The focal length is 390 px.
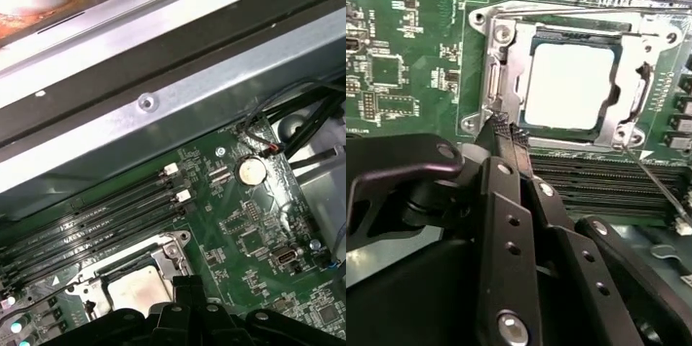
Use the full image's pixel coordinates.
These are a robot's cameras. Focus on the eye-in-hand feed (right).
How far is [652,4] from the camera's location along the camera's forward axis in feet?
0.607

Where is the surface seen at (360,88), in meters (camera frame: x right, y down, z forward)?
(-0.083, -0.045, 0.194)

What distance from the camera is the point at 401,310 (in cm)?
6.5

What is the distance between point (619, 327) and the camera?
0.076 metres

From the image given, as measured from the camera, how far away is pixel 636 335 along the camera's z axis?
0.077 meters

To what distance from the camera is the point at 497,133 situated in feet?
0.490

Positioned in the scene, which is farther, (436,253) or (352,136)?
(352,136)

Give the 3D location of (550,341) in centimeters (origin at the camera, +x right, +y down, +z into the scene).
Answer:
(0.6, 3.2, 7.5)

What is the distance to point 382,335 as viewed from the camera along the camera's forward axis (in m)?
0.060

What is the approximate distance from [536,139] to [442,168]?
0.392 feet

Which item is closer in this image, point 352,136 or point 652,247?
point 352,136

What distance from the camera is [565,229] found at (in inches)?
4.11

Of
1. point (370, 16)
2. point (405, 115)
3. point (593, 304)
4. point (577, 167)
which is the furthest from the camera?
point (577, 167)

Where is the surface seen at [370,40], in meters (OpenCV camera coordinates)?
(-0.073, -0.065, 0.182)

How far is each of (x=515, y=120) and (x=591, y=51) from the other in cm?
5.0

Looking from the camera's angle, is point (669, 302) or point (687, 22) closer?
point (669, 302)

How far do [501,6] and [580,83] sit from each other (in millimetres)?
53

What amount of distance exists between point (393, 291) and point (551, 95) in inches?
5.84

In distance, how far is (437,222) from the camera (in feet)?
0.354

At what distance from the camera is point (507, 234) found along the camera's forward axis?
87 millimetres

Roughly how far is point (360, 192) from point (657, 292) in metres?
0.077

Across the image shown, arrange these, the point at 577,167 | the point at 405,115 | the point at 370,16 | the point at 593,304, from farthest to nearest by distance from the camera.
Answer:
the point at 577,167, the point at 405,115, the point at 370,16, the point at 593,304
